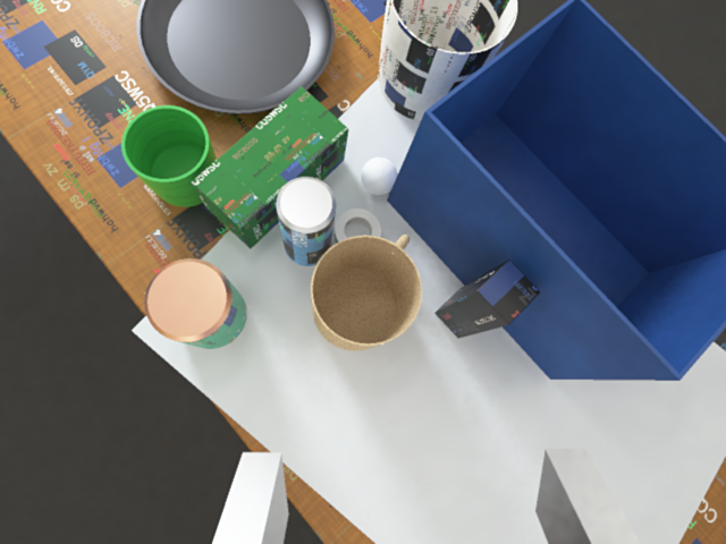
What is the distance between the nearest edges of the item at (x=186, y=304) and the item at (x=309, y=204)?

67 mm.

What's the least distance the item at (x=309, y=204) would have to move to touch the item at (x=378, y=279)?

16 mm.

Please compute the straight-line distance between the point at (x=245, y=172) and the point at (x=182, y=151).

120 mm.

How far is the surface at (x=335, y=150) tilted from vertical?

1 deg.

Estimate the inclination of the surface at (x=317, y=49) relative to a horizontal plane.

27 deg.

